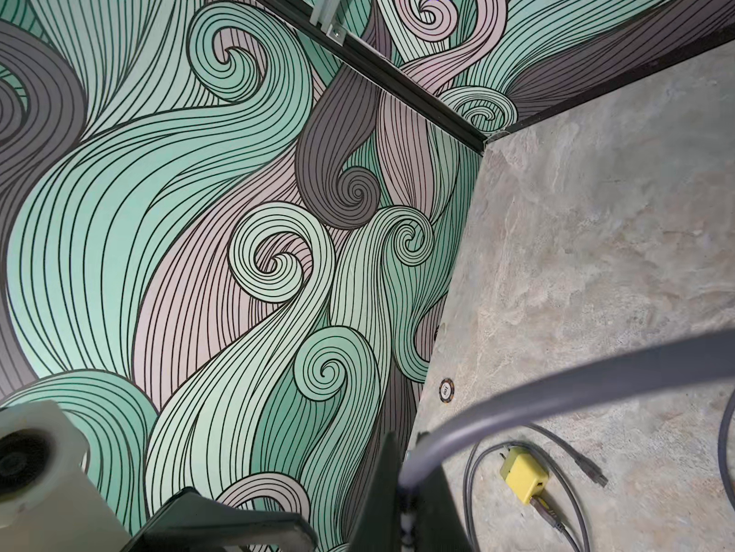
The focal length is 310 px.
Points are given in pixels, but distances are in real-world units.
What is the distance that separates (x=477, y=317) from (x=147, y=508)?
57.5 cm

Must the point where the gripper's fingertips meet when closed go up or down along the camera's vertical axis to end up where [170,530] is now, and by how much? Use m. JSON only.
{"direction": "down", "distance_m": 0.056}

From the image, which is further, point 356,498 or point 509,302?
point 356,498

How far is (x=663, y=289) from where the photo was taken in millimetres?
301

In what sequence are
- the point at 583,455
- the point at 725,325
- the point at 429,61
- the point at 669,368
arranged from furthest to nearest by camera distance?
1. the point at 429,61
2. the point at 583,455
3. the point at 725,325
4. the point at 669,368

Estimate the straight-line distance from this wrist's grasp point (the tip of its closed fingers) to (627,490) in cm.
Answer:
34.7

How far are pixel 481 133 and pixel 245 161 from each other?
0.479 m

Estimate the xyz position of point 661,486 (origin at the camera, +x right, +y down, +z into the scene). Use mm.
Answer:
(277, 186, 262)

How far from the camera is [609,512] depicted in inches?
11.50

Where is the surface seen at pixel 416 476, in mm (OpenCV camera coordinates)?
(11, 42, 69)

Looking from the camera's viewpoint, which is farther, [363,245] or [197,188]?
[363,245]

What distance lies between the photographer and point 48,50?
1.432 ft

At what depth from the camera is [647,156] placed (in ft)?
1.151

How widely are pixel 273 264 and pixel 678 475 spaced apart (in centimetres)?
56.3

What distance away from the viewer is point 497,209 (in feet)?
1.867

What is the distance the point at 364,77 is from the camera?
1.915ft

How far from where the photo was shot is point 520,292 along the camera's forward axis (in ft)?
1.537

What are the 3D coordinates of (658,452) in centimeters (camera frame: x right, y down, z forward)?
(28.3, 16.1, 27.0)

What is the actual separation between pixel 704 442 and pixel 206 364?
61.3cm

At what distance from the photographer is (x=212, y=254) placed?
0.512 meters

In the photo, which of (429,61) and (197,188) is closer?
(197,188)

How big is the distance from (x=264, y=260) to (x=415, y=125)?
38.9 centimetres

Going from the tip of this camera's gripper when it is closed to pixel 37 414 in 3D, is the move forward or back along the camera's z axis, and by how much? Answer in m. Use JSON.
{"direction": "forward", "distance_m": 0.050}

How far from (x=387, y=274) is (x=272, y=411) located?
0.308m

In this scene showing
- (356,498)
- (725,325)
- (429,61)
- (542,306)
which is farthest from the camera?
(356,498)

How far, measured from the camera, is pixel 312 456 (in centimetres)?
59.3

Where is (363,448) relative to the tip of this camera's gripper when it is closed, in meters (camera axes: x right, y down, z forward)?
(-0.016, 0.274, 0.540)
